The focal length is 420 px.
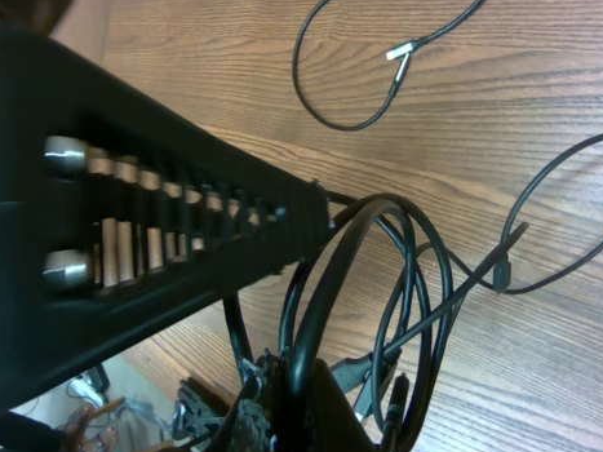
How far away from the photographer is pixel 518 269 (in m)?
0.36

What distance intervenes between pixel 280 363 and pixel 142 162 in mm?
53

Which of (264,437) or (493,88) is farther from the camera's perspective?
(493,88)

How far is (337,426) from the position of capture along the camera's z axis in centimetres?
6.2

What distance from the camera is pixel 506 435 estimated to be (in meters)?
0.37

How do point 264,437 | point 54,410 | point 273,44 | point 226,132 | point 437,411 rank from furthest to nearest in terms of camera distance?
point 54,410 → point 226,132 → point 273,44 → point 437,411 → point 264,437

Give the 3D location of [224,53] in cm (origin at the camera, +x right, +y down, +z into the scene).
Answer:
(-10.9, -24.2, 58.7)

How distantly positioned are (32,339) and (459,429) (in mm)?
416

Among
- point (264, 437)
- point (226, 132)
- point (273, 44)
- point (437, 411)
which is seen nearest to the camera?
point (264, 437)

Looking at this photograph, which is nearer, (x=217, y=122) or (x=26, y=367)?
(x=26, y=367)

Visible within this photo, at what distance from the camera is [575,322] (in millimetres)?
336

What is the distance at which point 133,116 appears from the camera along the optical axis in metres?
0.09

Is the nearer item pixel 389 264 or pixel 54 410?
pixel 389 264

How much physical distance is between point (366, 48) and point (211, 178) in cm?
40.9

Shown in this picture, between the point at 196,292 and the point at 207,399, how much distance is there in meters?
0.56

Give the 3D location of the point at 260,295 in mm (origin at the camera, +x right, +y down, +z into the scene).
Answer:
(-53, 89, 542)

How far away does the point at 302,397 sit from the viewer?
7.4 cm

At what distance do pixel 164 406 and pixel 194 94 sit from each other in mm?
491

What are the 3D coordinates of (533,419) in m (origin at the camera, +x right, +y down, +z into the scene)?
(0.198, 0.165, 0.354)

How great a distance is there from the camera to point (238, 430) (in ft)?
0.20

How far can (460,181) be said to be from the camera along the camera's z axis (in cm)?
39.1

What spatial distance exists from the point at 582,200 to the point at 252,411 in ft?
1.18

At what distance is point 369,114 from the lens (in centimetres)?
44.8
